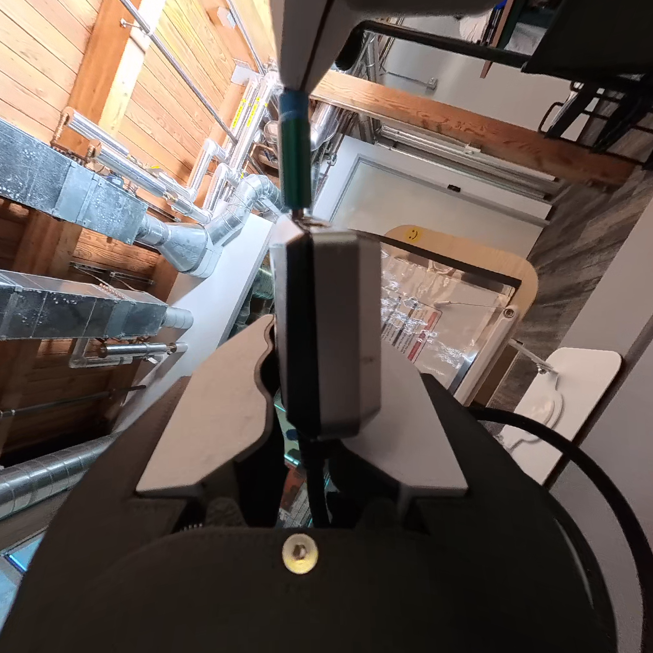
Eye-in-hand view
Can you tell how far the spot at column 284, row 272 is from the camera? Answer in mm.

Somewhere near 62 millimeters.

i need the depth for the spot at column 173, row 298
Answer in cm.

I'd say 315.2 centimeters.

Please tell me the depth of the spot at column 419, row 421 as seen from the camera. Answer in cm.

That's 7.9 centimeters.

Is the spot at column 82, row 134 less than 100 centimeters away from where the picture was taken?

no

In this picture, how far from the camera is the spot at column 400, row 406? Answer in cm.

It's roughly 8.4 centimeters from the lens.

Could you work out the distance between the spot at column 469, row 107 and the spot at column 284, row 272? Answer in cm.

Just about 561.7 centimeters.

